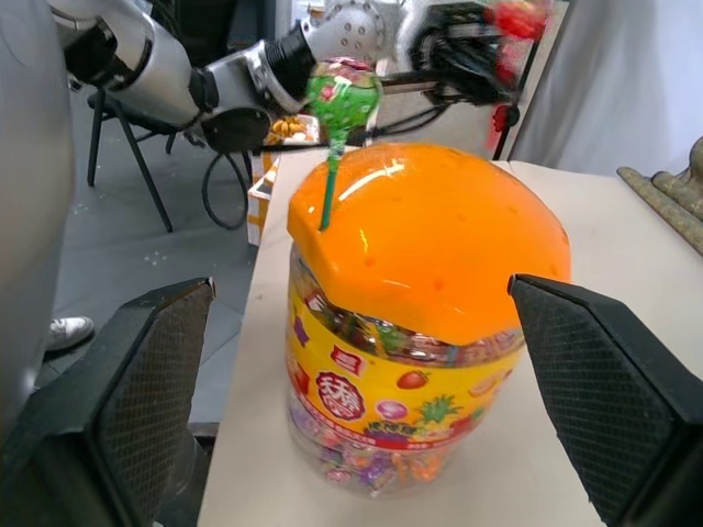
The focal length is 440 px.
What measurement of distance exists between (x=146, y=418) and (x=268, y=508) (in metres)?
0.26

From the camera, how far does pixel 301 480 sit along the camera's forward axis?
0.30 m

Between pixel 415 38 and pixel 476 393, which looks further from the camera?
pixel 415 38

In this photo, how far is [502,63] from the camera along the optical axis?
29.2cm

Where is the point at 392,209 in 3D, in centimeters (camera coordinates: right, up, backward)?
(2.3, 2.5, -19.7)

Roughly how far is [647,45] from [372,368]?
1179 mm

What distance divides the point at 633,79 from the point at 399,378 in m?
1.16

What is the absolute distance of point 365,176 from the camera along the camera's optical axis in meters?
0.22

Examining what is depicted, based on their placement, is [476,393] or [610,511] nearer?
[610,511]

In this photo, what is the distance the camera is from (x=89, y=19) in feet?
0.88

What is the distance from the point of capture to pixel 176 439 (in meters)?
0.08

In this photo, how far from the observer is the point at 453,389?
8.29 inches

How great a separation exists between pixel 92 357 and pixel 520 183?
0.23m

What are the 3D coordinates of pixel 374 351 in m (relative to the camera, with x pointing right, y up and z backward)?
(0.015, -0.041, -0.202)

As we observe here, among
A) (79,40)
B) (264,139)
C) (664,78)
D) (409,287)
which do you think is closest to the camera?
(409,287)

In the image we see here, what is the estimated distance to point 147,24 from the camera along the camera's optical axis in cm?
30.7

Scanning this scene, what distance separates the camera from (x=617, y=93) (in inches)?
41.73

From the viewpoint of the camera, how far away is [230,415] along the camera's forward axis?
338 mm

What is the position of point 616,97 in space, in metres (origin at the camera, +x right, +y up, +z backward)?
(0.690, 0.419, -1.063)

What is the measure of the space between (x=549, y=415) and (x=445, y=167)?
0.532ft

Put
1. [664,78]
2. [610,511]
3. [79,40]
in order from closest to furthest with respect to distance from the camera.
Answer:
[610,511] → [79,40] → [664,78]

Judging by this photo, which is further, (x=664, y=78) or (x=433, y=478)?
(x=664, y=78)
